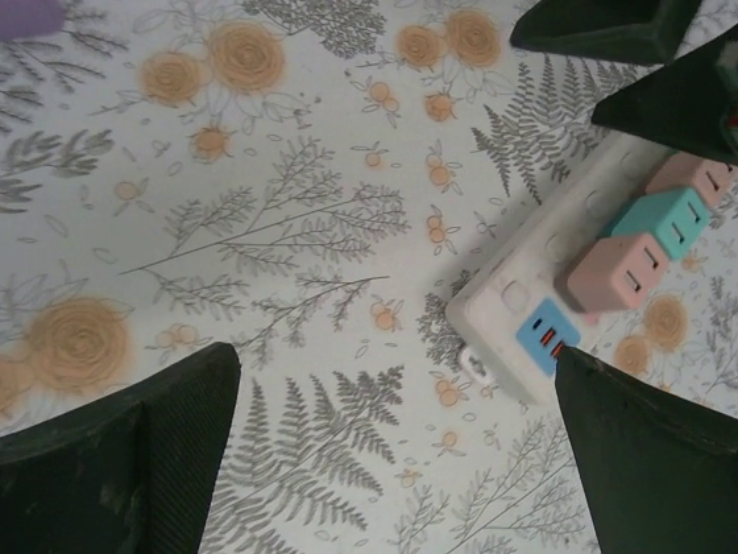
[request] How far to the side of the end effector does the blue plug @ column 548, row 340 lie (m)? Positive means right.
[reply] 0.089
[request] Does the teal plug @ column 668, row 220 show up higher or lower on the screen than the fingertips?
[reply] higher
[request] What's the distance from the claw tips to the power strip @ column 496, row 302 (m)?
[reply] 0.150
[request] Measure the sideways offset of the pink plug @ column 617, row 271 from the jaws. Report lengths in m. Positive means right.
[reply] 0.112
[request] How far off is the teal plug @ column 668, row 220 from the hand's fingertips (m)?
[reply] 0.198
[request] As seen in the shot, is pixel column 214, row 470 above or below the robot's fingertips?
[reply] below
